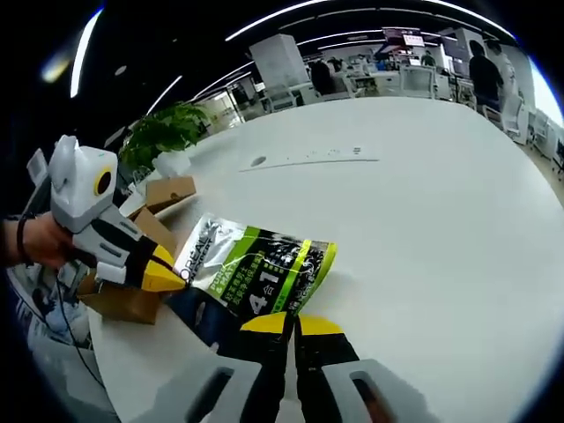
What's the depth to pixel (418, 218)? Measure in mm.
162 mm

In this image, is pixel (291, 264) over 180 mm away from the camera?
No

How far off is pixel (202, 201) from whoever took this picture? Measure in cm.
36.0 cm

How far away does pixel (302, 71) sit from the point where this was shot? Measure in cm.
377.6 cm

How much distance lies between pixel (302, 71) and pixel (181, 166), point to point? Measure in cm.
516.3 cm

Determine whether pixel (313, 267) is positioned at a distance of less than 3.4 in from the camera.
No

